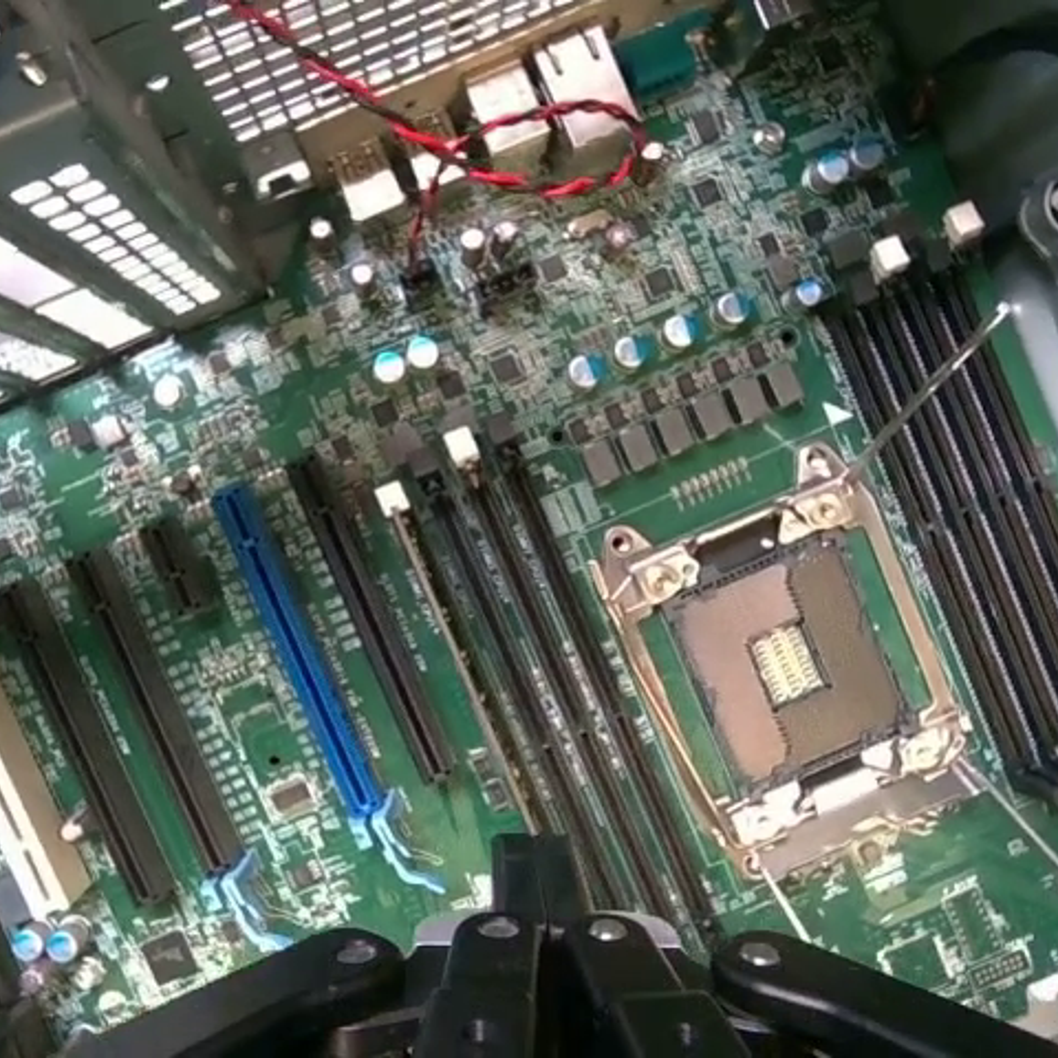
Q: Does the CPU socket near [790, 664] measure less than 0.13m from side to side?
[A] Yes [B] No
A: [A]
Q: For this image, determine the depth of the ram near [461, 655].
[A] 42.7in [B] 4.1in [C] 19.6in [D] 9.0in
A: [D]
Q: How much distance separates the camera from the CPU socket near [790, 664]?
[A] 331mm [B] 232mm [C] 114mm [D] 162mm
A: [B]
